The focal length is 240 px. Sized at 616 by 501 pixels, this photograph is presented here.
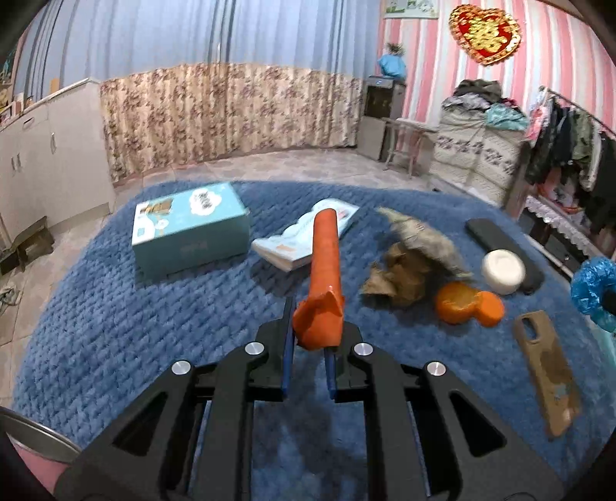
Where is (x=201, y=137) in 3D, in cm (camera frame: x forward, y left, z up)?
(184.3, 96.4, 98.3)

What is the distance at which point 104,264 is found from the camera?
0.185 meters

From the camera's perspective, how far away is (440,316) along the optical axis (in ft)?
0.578

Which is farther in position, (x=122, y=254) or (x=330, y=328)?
(x=122, y=254)

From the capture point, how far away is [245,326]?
164 mm

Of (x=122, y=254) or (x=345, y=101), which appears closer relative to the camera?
(x=122, y=254)

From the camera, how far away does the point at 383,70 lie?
210.5cm

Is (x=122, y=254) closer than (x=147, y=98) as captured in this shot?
Yes

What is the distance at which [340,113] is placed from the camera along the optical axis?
2510 mm

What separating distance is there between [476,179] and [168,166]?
106.43 inches

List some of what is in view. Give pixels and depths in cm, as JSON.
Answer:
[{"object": "orange peel", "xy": [467, 306], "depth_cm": 16.4}, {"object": "blue blanket", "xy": [116, 308], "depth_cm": 14.9}]

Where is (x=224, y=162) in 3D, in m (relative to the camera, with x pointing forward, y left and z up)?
(2.037, 0.783, 0.774)

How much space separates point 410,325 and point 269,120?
2.468 meters

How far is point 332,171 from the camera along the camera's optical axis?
205.3cm

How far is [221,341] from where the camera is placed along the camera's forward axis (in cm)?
15.1

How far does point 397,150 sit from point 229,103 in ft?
6.097

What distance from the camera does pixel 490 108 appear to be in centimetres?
126.4

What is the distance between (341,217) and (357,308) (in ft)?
0.393
